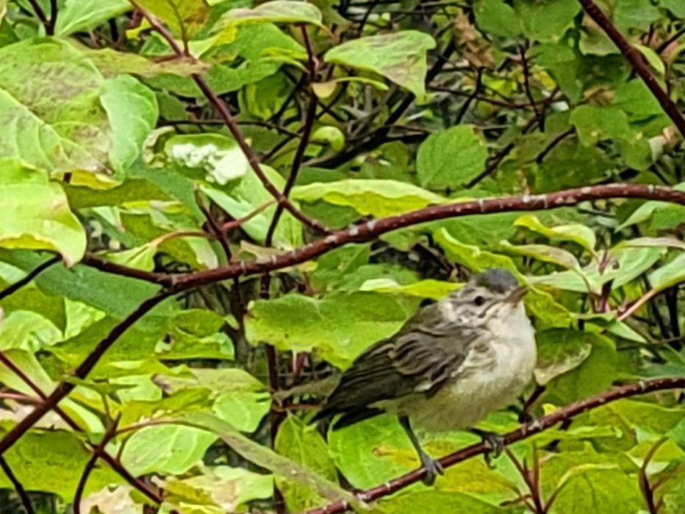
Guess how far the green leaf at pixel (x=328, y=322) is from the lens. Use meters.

0.729 meters

